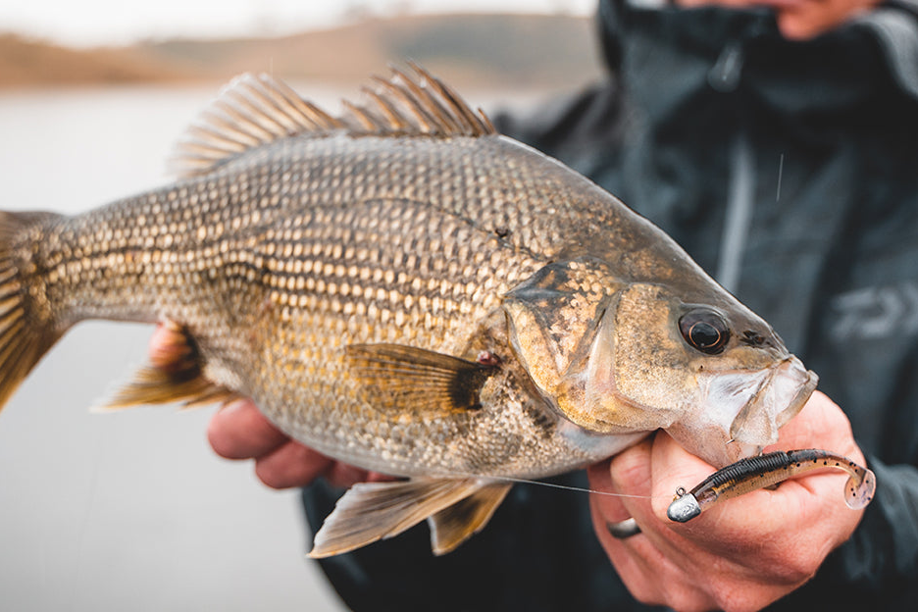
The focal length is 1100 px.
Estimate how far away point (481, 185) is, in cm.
51.2
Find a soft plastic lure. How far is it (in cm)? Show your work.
Position in the image: (770, 479)
Edges: (676, 493), (868, 469)
Span in pixels = √((868 - 676)² + (493 - 469)²) = 193 px
Physical span ≈ 7.5 cm
Distance = focal length × physical span / span in pixels = 1100 × 7.5 / 193 = 42.7 cm
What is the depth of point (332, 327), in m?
0.533
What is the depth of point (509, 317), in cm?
48.8
